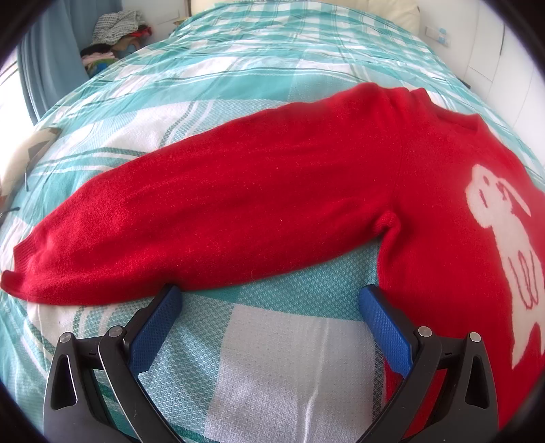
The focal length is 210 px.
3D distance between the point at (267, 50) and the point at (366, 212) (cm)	36.6
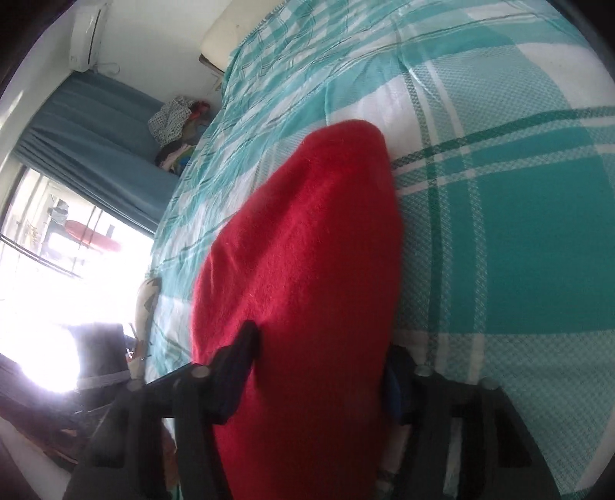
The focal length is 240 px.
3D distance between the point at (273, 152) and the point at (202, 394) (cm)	22.1
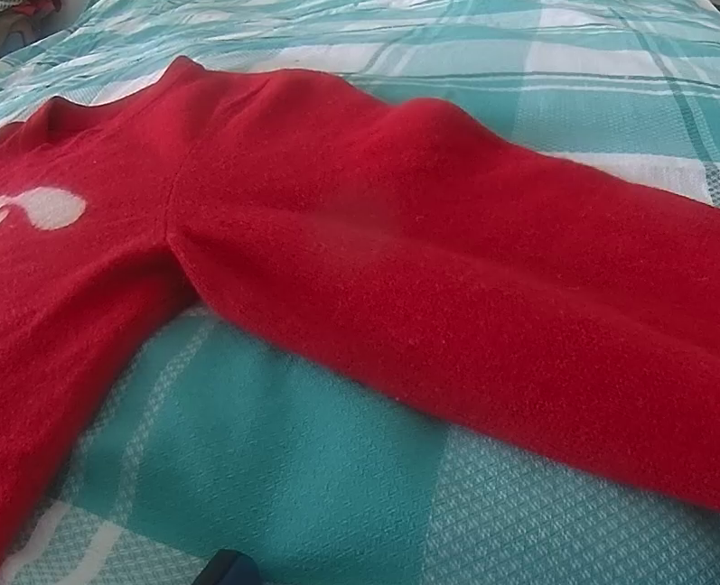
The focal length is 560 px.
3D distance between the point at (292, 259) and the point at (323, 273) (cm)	1.3
